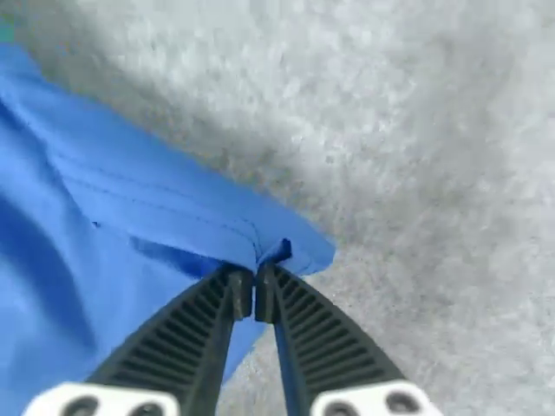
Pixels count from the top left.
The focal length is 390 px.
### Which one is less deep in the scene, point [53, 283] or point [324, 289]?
Point [53, 283]

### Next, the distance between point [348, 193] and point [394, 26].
7.8 cm

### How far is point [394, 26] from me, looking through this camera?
17.8 cm

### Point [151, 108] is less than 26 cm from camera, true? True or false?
True

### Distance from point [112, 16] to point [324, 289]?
15.3 cm

